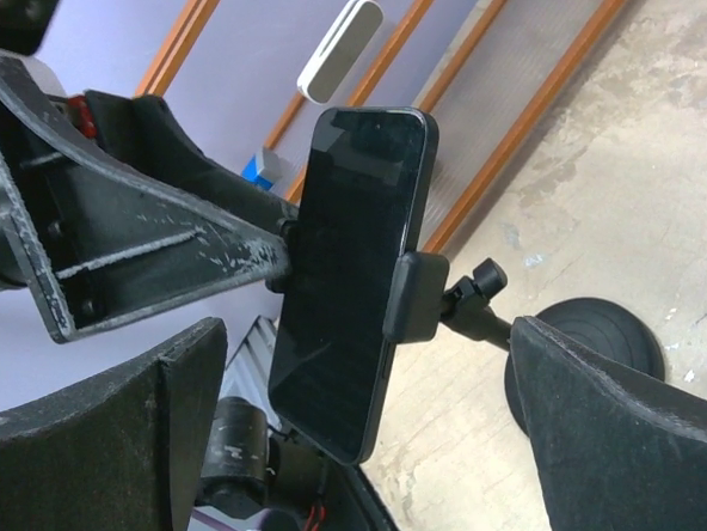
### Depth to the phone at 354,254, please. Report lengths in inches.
approx. 8.5 inches

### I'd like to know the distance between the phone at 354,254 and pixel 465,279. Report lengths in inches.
approx. 3.4 inches

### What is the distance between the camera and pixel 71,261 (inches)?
approx. 7.4 inches

